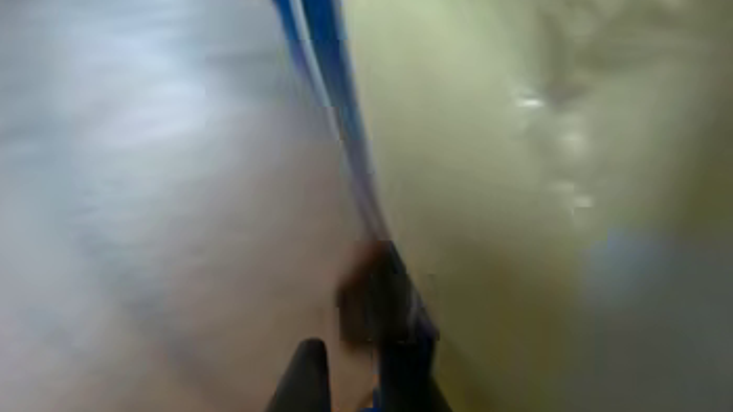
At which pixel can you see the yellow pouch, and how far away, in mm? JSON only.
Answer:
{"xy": [614, 149], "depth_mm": 77}

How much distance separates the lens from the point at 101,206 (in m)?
0.095

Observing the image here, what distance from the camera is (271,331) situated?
0.346ft

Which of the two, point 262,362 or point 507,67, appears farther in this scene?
point 262,362

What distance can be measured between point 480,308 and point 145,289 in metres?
0.050

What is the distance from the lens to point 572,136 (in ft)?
0.254

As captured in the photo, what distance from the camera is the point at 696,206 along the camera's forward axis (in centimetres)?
8.0

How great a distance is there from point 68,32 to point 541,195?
0.061 m

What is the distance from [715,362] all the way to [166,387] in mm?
83

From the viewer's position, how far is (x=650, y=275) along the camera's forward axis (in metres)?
0.086

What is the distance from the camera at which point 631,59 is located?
0.072 meters

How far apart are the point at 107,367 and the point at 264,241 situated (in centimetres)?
4.1

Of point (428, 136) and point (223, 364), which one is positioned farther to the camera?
point (223, 364)

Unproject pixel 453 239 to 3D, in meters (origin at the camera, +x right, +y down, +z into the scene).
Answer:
(0.011, 0.004, 0.087)

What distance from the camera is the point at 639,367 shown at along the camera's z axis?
0.306ft

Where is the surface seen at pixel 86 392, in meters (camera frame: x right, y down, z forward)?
(-0.049, 0.032, 0.118)

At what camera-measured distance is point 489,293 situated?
0.090 m
